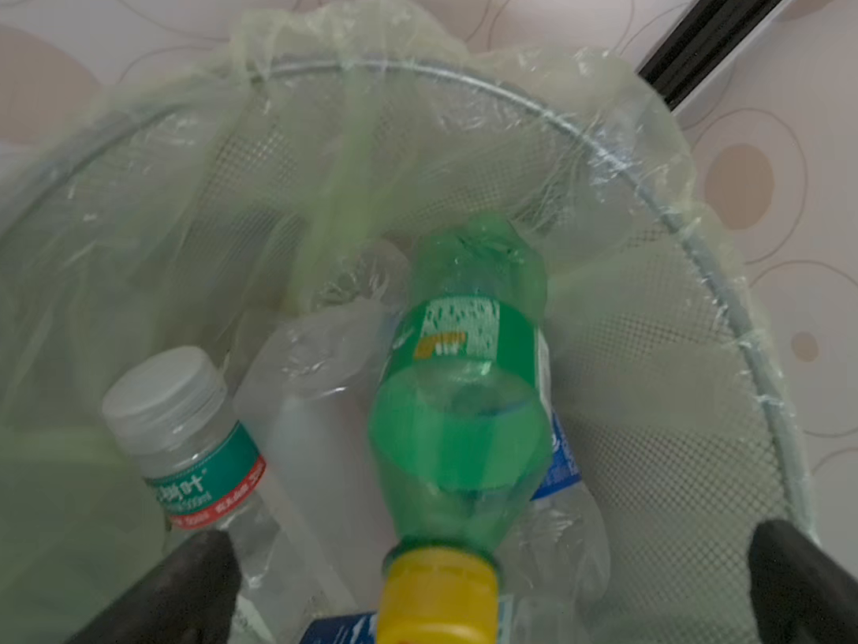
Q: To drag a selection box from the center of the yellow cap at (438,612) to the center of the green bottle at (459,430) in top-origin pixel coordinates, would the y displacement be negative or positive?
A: Negative
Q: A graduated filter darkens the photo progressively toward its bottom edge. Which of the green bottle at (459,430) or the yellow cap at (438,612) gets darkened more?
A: The yellow cap
